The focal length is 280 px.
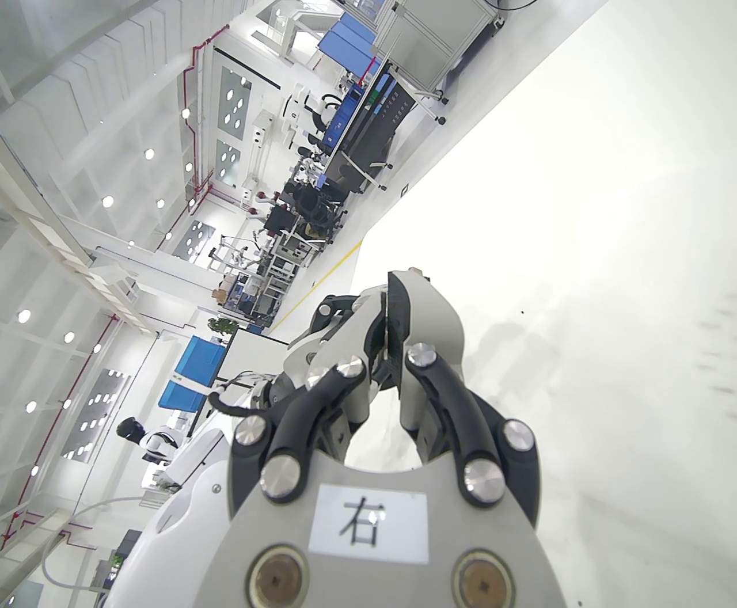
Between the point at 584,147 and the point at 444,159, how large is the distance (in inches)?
9.79

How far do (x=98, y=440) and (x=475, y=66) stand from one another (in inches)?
278.62

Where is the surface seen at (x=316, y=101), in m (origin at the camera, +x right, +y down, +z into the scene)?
(-0.697, -2.445, 3.584)

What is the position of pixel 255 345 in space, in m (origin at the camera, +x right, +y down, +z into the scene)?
(-0.775, 0.394, 1.873)

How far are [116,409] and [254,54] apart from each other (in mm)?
6639

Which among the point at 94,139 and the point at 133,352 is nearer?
the point at 94,139

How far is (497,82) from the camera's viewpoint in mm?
1876

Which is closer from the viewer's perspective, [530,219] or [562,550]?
[562,550]

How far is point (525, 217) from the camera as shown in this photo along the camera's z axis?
0.262 m

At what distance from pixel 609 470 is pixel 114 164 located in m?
5.475

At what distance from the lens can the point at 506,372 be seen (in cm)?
22.1

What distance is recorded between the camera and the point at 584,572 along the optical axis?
0.425 feet

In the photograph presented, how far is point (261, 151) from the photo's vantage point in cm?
528.7

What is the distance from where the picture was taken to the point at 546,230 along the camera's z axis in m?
0.237

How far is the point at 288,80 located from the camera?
5043 millimetres

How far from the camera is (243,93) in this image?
497.1 centimetres

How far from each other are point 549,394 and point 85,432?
21.272ft

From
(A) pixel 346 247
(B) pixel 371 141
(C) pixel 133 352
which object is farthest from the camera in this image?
(C) pixel 133 352

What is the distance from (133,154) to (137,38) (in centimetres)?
162.1

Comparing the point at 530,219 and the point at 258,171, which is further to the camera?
the point at 258,171

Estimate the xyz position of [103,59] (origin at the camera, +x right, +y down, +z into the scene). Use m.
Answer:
(-2.861, -2.440, 2.621)

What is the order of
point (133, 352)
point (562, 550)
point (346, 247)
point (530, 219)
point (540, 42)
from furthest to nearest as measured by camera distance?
point (133, 352)
point (346, 247)
point (540, 42)
point (530, 219)
point (562, 550)

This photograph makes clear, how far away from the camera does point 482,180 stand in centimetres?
34.6
